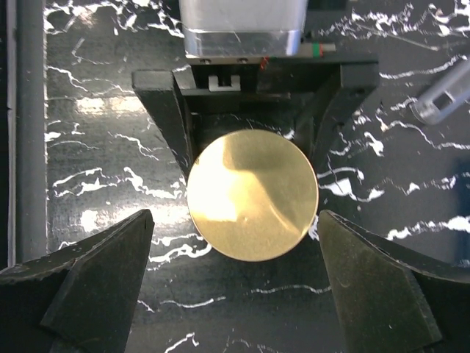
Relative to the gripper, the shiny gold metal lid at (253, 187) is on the right.
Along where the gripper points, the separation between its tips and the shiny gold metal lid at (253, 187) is 3.0 centimetres.
